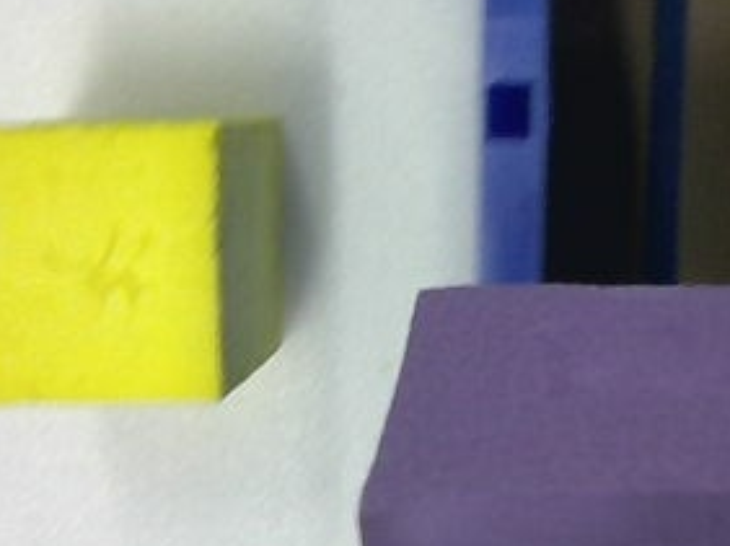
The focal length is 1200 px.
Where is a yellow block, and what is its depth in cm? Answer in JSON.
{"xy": [128, 234], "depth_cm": 26.7}
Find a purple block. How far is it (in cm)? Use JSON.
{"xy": [663, 518], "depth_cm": 11.9}
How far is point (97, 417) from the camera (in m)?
0.333
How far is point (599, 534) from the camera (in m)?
0.119
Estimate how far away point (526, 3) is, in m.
0.221
